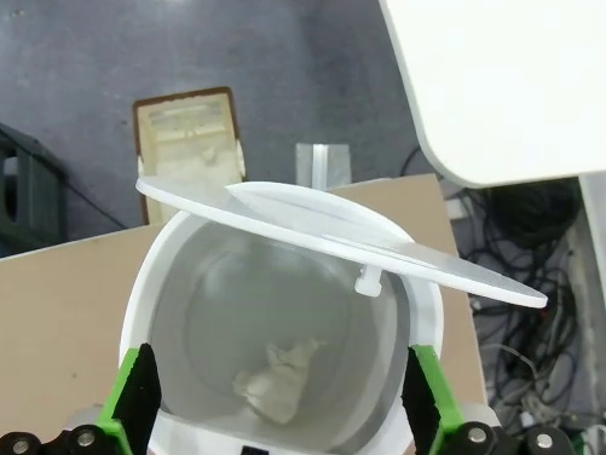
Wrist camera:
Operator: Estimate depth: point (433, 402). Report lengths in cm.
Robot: 10.3 cm.
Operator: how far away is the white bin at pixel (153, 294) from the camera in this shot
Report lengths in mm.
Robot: Close to 172 mm.
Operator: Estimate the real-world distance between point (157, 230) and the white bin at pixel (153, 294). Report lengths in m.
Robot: Looks like 0.139 m.
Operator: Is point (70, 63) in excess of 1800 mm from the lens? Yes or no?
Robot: No.
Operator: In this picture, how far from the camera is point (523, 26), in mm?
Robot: The depth is 390 mm.
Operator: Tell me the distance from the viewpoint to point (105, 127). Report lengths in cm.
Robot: Estimated at 118.6 cm.
